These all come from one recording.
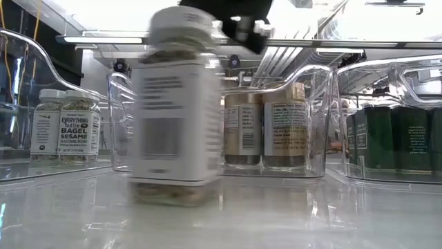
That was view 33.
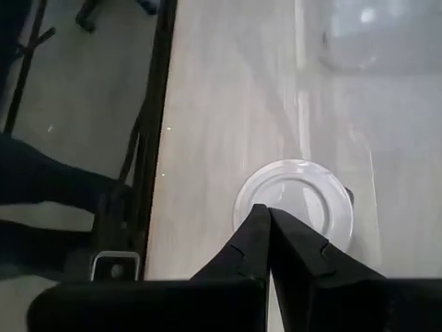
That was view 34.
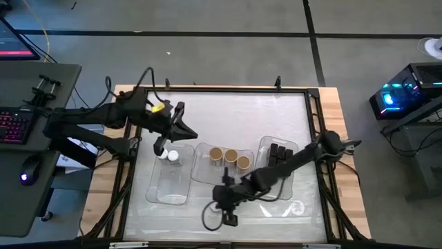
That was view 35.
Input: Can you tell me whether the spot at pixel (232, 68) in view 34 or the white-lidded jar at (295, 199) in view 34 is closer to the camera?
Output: the white-lidded jar at (295, 199) in view 34
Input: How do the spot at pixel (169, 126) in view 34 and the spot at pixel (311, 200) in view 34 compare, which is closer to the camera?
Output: the spot at pixel (311, 200) in view 34
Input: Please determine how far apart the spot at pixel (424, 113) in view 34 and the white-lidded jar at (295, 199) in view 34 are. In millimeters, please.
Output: 97 millimetres
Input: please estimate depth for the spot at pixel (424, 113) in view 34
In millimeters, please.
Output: 179 millimetres
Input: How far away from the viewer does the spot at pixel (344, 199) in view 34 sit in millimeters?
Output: 185 millimetres
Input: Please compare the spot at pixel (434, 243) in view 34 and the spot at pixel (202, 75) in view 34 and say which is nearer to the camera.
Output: the spot at pixel (434, 243) in view 34
